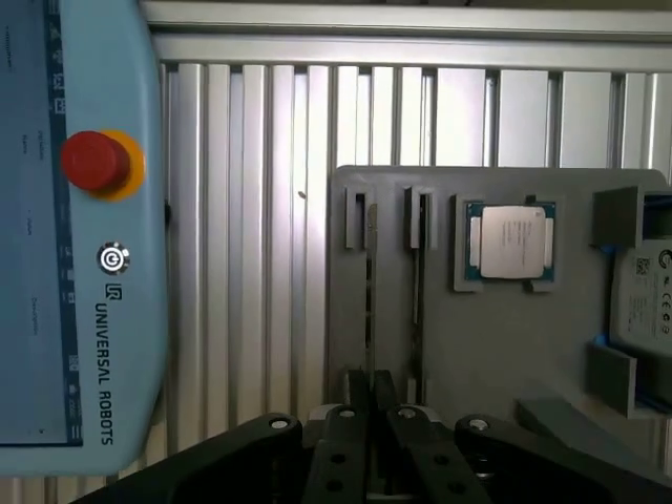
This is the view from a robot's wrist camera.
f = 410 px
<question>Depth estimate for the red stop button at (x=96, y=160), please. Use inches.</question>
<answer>Approximately 7.8 inches.</answer>
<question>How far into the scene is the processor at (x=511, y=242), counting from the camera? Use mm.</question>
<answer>Approximately 241 millimeters.</answer>
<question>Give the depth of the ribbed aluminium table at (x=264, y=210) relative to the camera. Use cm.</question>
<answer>Approximately 26.1 centimeters.</answer>
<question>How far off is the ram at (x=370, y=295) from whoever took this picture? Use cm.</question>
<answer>Approximately 25.6 centimeters.</answer>
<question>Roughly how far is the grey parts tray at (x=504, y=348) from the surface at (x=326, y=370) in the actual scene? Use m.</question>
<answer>Approximately 0.113 meters.</answer>
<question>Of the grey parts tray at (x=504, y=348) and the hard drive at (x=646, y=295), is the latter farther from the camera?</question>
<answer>Nope.</answer>
